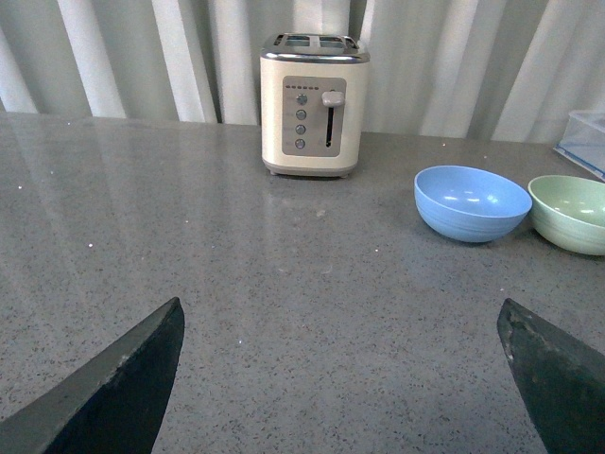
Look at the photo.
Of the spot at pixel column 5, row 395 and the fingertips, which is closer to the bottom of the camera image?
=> The spot at pixel column 5, row 395
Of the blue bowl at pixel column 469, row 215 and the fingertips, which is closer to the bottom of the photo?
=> The fingertips
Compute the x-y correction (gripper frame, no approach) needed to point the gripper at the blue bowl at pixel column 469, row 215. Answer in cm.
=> Right: 16.7 centimetres, down: 11.2 centimetres
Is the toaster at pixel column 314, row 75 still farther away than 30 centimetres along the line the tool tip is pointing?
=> Yes
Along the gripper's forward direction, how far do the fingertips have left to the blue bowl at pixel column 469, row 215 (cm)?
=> Around 27.3 centimetres
